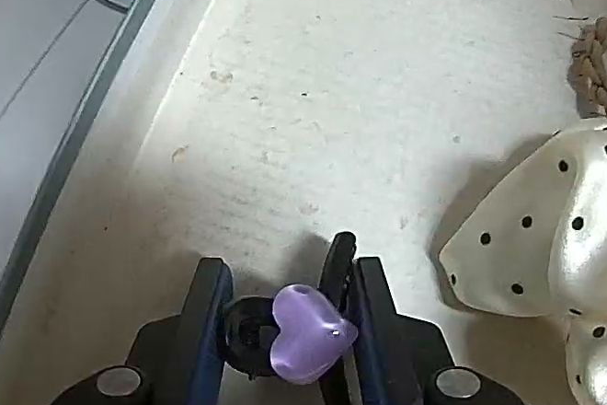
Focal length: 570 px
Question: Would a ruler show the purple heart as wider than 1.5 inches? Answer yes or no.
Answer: No

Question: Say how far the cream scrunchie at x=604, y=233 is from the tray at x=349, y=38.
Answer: Around 3.4 inches

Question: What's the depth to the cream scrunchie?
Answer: Around 3.8 inches

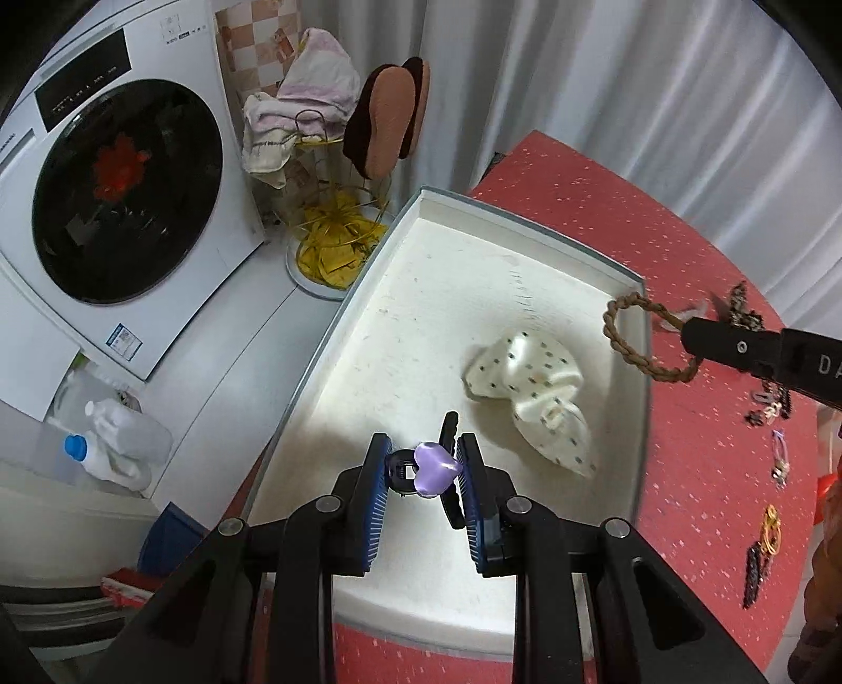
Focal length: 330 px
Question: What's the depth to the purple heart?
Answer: Around 4.1 inches

